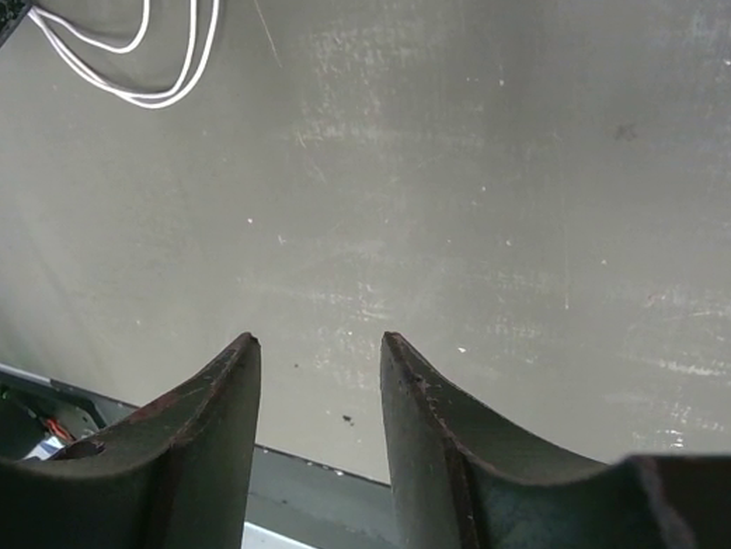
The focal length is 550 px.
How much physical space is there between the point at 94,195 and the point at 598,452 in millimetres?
279

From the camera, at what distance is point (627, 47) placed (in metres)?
0.15

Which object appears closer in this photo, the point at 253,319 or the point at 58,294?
the point at 253,319

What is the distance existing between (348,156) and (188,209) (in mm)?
95

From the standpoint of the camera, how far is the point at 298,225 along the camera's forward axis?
0.24 metres

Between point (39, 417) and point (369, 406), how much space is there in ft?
1.15

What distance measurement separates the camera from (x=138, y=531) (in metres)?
0.05

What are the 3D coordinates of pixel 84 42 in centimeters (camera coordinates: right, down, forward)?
(-11.7, -9.7, 22.0)

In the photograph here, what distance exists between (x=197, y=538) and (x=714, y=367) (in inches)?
7.88

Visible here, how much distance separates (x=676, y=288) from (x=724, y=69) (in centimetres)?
7.4

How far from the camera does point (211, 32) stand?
0.20 metres

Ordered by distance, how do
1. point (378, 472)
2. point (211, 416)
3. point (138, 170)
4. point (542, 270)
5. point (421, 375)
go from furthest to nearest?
point (378, 472), point (138, 170), point (542, 270), point (421, 375), point (211, 416)

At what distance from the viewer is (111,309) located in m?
0.35

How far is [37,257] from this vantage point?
342mm

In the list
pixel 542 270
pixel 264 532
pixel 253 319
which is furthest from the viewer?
pixel 264 532

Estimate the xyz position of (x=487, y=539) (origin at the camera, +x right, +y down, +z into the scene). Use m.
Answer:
(0.012, 0.027, 0.056)

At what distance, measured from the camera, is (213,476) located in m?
0.08

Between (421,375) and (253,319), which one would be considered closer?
(421,375)

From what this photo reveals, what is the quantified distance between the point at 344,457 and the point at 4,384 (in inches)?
13.45

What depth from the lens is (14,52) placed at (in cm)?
23.8

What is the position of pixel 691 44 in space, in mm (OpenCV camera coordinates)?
(85, -60, 147)

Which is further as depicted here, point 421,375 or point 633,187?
point 633,187

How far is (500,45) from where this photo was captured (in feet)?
0.54
